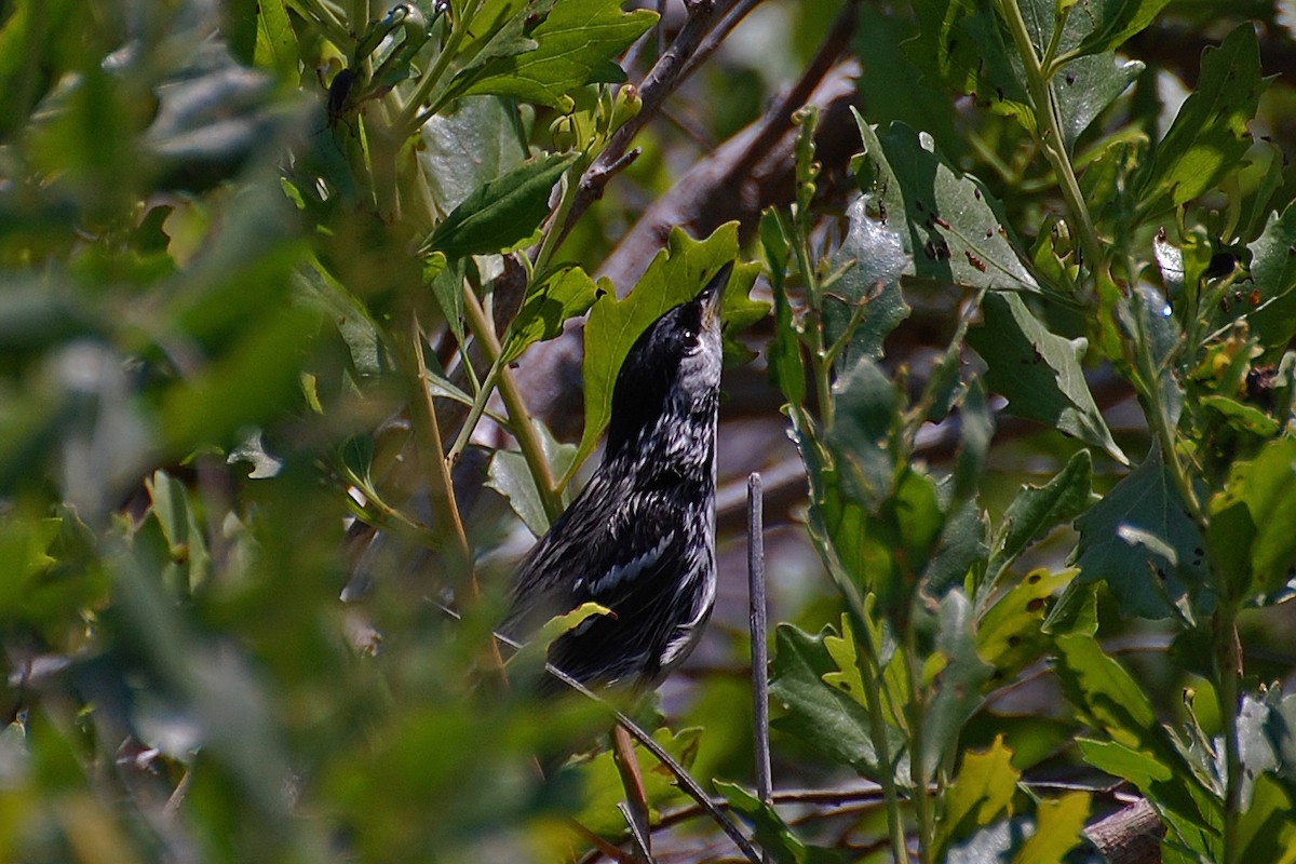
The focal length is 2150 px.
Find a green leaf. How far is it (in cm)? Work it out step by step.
Position in the image: (646, 310)
Opposite edges: (572, 462), (731, 221)
Size in pixels = √((731 - 572)² + (462 - 221)²) = 289 px
Actual size ≈ 5.9 cm
Distance = focal length × actual size / size in pixels = 2150 × 5.9 / 289 = 43.9 cm
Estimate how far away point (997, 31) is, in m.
0.39
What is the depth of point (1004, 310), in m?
0.40
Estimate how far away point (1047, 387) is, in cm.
39.3
